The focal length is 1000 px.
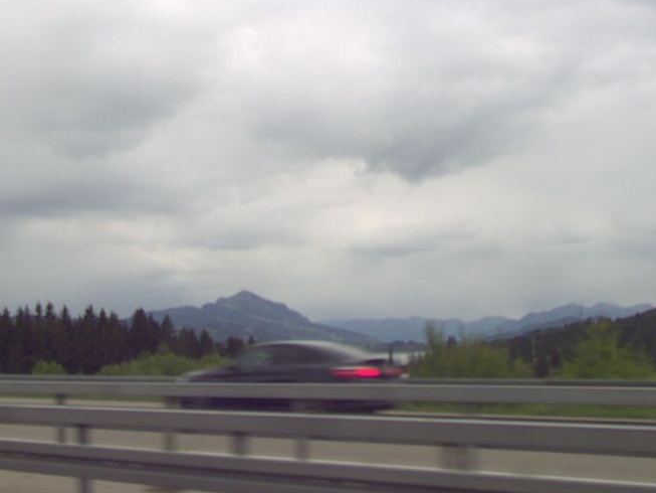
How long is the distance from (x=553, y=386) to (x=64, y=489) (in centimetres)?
512

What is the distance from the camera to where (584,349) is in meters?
30.4

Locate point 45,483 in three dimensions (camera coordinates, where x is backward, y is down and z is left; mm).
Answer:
(-10836, 2581, 3173)

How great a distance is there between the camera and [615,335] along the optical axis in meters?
29.2

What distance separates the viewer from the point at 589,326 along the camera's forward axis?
30.0 meters

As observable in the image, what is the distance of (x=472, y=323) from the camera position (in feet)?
94.4

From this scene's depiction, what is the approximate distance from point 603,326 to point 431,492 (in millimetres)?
23736

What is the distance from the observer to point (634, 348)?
30.1 m

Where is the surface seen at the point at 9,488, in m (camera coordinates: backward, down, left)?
(-10.57, 2.59, 3.52)

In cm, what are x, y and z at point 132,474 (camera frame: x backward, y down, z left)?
(-864, 196, 174)

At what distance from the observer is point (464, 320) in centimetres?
2856

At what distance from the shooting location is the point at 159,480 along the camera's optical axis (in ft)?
28.0

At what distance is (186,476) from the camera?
830 cm

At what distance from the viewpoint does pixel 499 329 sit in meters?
28.6
